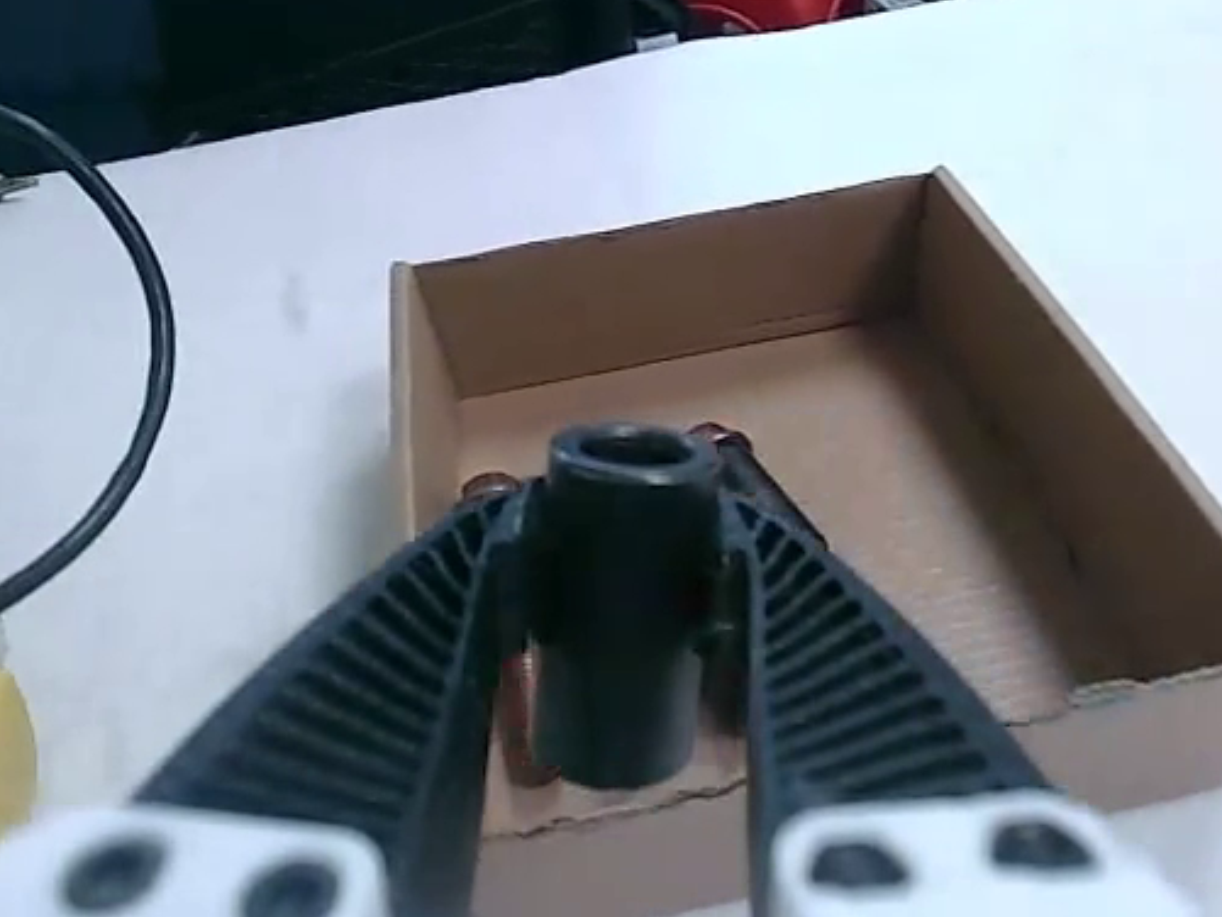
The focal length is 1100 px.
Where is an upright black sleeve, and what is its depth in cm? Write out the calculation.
Pixel: (620, 593)
Edge pixels: (531, 602), (719, 613)
Size in the image = sqrt((719 - 531)**2 + (613 - 602)**2) = 188 px
True size ~ 2.2 cm
Distance = focal length * true size / size in the image = 1100 * 2.2 / 188 = 12.9 cm
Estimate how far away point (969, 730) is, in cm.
9.0
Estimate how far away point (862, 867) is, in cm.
7.4
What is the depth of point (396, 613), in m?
0.104
